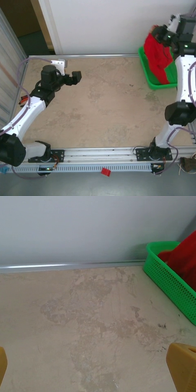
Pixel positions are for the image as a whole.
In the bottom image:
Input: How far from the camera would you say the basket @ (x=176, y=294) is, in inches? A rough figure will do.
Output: 22 in.
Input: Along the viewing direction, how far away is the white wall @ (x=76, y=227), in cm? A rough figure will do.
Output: The camera is 54 cm from the white wall @ (x=76, y=227).
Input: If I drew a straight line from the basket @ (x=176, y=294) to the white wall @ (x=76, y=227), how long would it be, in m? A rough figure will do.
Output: 0.40 m or so.
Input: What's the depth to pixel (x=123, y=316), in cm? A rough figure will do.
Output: It's 48 cm away.
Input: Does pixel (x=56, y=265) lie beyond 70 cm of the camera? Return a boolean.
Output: false
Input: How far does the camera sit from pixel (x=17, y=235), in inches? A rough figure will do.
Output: Estimated at 19 in.
